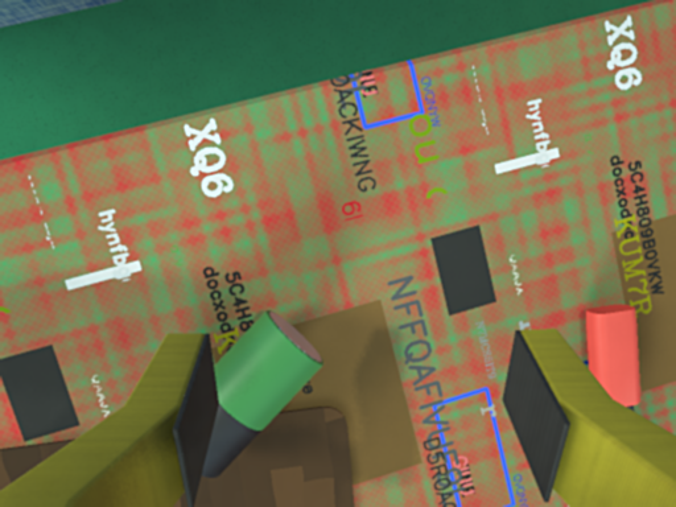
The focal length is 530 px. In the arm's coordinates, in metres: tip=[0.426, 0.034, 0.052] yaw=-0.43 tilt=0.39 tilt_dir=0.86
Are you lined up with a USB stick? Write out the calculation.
USB stick: at (614, 351)
Going straight down, the gripper lands at: (325, 301)
Offset right in the image ≈ 0.105 m
Offset up in the image ≈ -0.021 m
Image right, in the arm's axes = (cos(yaw), sin(yaw)) = (cos(-0.43), sin(-0.43)) = (0.909, -0.417)
Image up, in the arm's axes = (-sin(yaw), cos(yaw)) = (0.417, 0.909)
Move = offset right × image right + offset up × image up = 0.105 × (0.909, -0.417) + (-0.021) × (0.417, 0.909) = (0.087, -0.063) m
Goal = tip + move = (0.426, 0.034) + (0.087, -0.063) = (0.513, -0.029) m
Length of the move = √(0.087² + (-0.063)²) = 0.107 m
Lined up (within 0.02 m)? 0.107 ≥ 0.02, so no
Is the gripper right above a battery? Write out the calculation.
Battery: at (256, 386)
Going straight down, the gripper lands at: (325, 301)
Offset right in the image ≈ -0.024 m
Offset up in the image ≈ -0.020 m
Image right, in the arm's axes = (cos(yaw), sin(yaw)) = (cos(-0.43), sin(-0.43)) = (0.909, -0.417)
Image up, in the arm's axes = (-sin(yaw), cos(yaw)) = (0.417, 0.909)
Move = offset right × image right + offset up × image up = -0.024 × (0.909, -0.417) + (-0.020) × (0.417, 0.909) = (-0.030, -0.008) m
Goal = tip + move = (0.426, 0.034) + (-0.030, -0.008) = (0.396, 0.026) m
Length of the move = √((-0.030)² + (-0.008)²) = 0.031 m
Lined up (within 0.02 m)? 0.031 ≥ 0.02, so no
